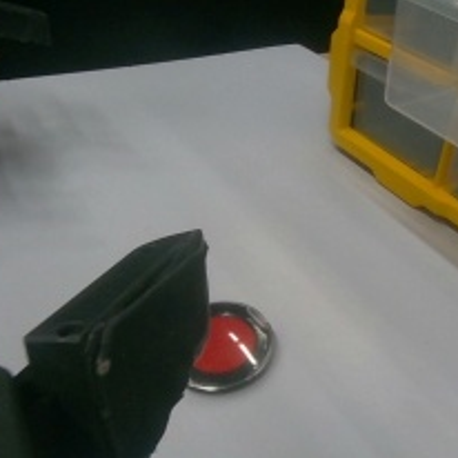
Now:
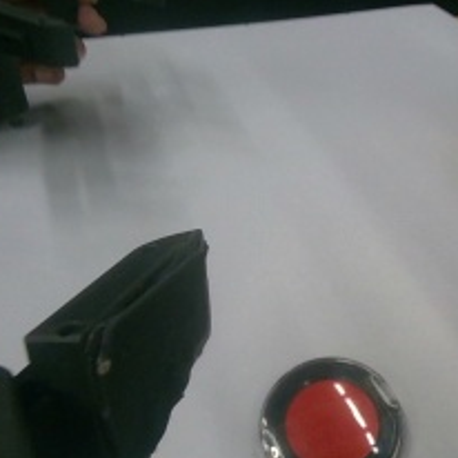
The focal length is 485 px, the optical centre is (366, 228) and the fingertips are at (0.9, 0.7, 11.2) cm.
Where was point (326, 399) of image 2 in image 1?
[214, 328]
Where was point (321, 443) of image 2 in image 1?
[211, 356]
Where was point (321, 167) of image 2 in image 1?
[203, 176]
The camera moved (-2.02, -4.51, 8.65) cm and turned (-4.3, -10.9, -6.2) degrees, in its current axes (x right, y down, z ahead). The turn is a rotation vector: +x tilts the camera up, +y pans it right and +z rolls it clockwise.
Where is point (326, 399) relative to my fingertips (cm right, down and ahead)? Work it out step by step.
Match in image 1: (214, 328)
Lens distortion: small
With the camera's turn undone = (214, 328) rotated by (4.3, 10.9, 6.2) degrees = (304, 276)
Parallax in y = 276 − 399 = -123 px
Pixels from centre = 276 − 228 = 48 px
Depth = (focal length × move down − pixels from centre × move ahead) ÷ parallax = (485 × (-4.51) − 48 × 8.65) ÷ (-123) = (-2187.35 − 415.2) ÷ (-123) = -2602.55 ÷ (-123) = 21.2 cm
Right of the camera = (x − centre x) × depth ÷ focal length = (326 − 366) × 21.2 ÷ 485 = -1.7 cm
Down from the camera = (y − centre y) × depth ÷ focal length = (399 − 228) × 21.2 ÷ 485 = 7.5 cm
Offset = (right, down, depth) − fingertips = (-1.7, 7.5, 21.2) − (0.9, 0.7, 11.2) = (-2.6, 6.8, 10.0) cm
Is that point where the fingertips would close? no
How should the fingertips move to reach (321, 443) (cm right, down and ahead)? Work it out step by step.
Match in image 1: (211, 356)
Lens distortion: small
With the camera's turn undone = (211, 356) rotated by (4.3, 10.9, 6.2) degrees = (299, 302)
Parallax in y = 302 − 443 = -141 px
Pixels from centre = 302 − 228 = 74 px
Depth = (focal length × move down − pixels from centre × move ahead) ÷ parallax = (485 × (-4.51) − 74 × 8.65) ÷ (-141) = (-2187.35 − 640.1) ÷ (-141) = -2827.45 ÷ (-141) = 20.1 cm
Right of the camera = (x − centre x) × depth ÷ focal length = (321 − 366) × 20.1 ÷ 485 = -1.9 cm
Down from the camera = (y − centre y) × depth ÷ focal length = (443 − 228) × 20.1 ÷ 485 = 8.9 cm
Offset = (right, down, depth) − fingertips = (-1.9, 8.9, 20.1) − (0.9, 0.7, 11.2) = (-2.8, 8.2, 8.9) cm
Is that point where the fingertips would close? no
